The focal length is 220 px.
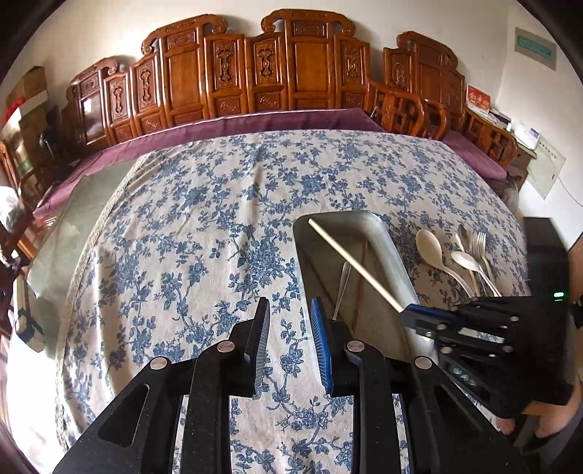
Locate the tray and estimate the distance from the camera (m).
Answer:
(395,263), 0.250 m

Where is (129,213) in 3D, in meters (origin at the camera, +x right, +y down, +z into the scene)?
(-0.340, -0.074, 0.379)

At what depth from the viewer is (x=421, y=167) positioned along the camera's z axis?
1.609 feet

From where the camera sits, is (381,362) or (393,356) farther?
(393,356)

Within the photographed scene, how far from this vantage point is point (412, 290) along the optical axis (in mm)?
216

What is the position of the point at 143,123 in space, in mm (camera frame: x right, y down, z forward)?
(-880, -747, 966)

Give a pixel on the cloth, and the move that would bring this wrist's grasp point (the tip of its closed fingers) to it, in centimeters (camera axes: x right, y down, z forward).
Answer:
(204, 233), offset (-13.7, -5.8, 20.6)

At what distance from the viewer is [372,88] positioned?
94.8cm

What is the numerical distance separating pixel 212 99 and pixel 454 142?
135.7cm

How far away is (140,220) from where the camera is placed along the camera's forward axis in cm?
36.4

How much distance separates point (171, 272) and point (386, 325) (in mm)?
302

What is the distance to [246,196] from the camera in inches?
15.50

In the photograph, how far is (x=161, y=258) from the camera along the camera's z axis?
1.011ft

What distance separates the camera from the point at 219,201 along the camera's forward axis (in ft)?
1.278

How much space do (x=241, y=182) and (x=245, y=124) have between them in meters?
0.678

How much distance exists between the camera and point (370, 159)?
1.624ft

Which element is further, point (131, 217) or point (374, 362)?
point (131, 217)

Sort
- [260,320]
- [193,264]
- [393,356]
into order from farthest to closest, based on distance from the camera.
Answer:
[193,264], [393,356], [260,320]

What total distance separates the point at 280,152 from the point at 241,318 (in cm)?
40.2
